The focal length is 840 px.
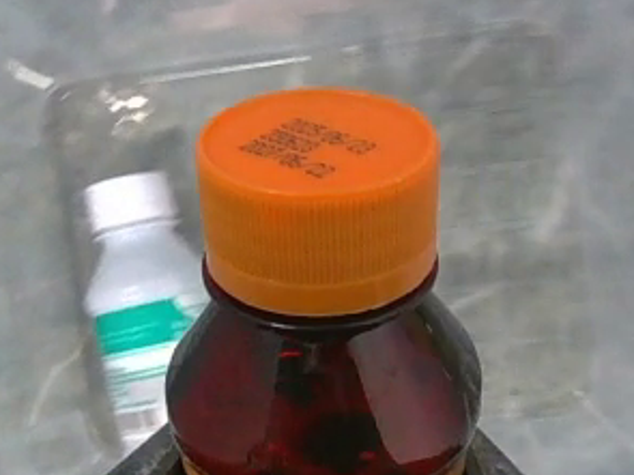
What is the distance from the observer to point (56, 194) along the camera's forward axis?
33.6 centimetres

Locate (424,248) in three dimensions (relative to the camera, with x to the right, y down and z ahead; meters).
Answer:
(0.013, 0.001, 0.098)

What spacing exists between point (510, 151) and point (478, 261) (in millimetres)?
42

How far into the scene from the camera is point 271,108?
105 millimetres

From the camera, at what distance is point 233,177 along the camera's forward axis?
9.2 cm

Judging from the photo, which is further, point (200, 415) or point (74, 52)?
point (74, 52)

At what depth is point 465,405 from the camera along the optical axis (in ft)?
0.36

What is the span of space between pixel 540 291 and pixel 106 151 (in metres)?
0.17

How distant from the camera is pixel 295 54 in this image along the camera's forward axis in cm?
32.5

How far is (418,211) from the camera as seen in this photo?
94mm

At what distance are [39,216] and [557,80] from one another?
20.4cm

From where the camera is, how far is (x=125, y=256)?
0.950 ft

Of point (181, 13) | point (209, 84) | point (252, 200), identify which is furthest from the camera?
point (209, 84)

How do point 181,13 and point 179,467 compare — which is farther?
point 181,13

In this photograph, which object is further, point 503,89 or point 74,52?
point 74,52

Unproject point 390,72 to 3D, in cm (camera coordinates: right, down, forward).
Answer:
(2.8, -6.1, 32.1)

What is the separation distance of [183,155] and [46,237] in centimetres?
6.3

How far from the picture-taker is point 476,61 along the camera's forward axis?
12.47 inches

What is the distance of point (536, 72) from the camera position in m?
0.31

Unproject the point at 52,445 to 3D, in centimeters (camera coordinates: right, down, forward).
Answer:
(-10.5, 8.3, 33.4)

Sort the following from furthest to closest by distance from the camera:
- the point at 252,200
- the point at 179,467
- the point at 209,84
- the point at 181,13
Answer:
the point at 209,84, the point at 181,13, the point at 179,467, the point at 252,200

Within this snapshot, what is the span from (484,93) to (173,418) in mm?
232
